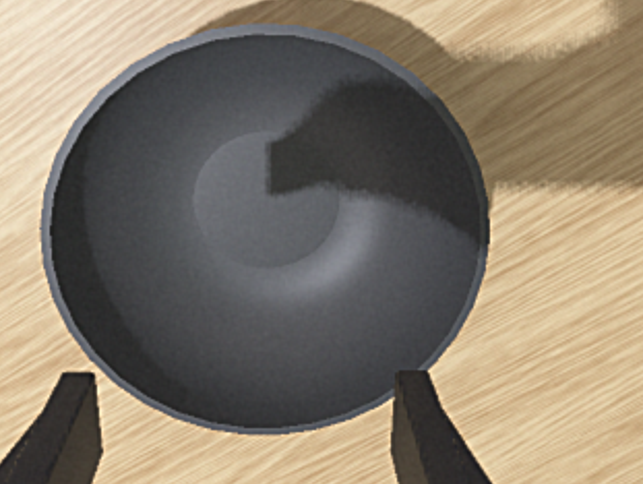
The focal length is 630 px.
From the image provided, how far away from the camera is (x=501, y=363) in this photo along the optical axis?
284mm

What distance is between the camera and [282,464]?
297 millimetres

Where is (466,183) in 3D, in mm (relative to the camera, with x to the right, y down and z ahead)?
(45, -19, 204)

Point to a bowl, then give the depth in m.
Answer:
[265, 228], 0.243 m

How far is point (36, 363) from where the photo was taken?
26.4cm

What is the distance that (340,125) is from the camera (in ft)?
0.743

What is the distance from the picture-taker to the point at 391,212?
0.238 meters

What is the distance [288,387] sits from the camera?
0.794 ft

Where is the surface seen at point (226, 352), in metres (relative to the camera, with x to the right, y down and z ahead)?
(-0.037, 0.041, 0.246)

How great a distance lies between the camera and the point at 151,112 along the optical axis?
0.207m

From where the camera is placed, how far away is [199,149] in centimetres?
22.7
